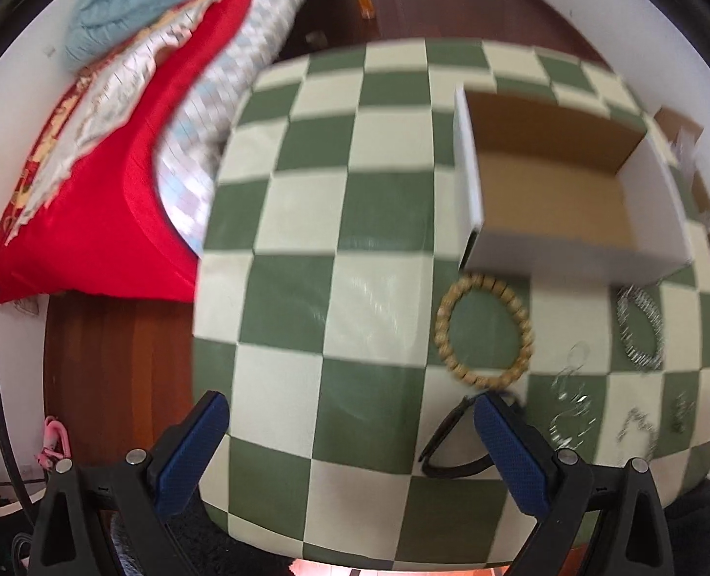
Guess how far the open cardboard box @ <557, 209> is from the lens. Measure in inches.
Approximately 7.8 inches.
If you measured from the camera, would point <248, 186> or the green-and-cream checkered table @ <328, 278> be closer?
The green-and-cream checkered table @ <328, 278> is nearer the lens.
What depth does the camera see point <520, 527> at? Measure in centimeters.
Estimated at 14.5 centimeters.
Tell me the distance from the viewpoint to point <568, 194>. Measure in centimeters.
About 20.0 centimeters.
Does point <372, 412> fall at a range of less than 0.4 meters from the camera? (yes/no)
Yes.
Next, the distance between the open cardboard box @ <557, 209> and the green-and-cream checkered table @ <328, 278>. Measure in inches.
It comes to 7.8 inches.
